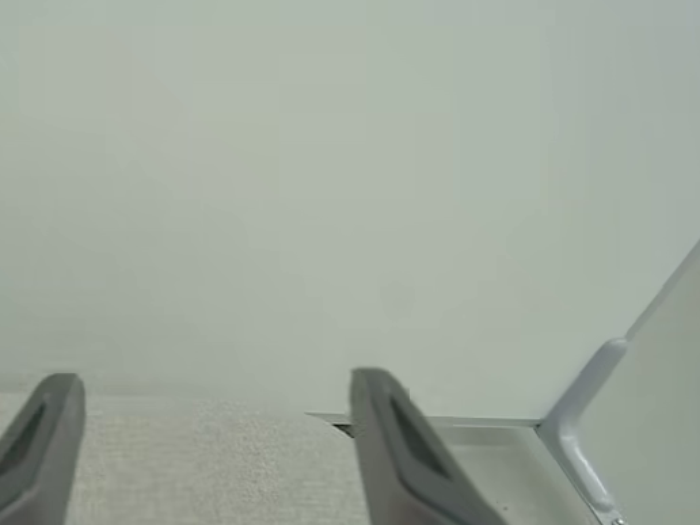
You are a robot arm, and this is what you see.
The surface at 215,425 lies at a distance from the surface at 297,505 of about 0.08 m.
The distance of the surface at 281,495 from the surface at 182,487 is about 0.06 m.
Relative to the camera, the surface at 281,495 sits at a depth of 0.38 m.
